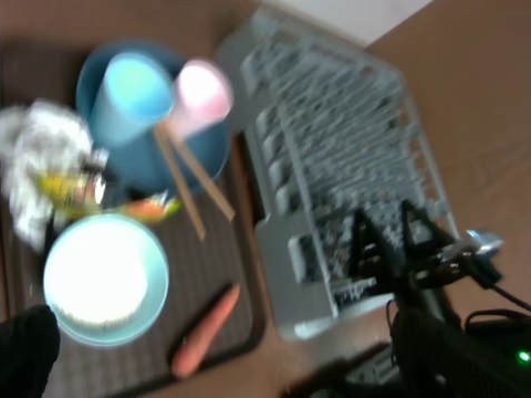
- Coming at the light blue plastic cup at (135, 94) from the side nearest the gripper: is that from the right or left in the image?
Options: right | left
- right
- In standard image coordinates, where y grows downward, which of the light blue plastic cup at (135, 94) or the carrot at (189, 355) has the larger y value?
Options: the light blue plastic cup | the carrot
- the carrot
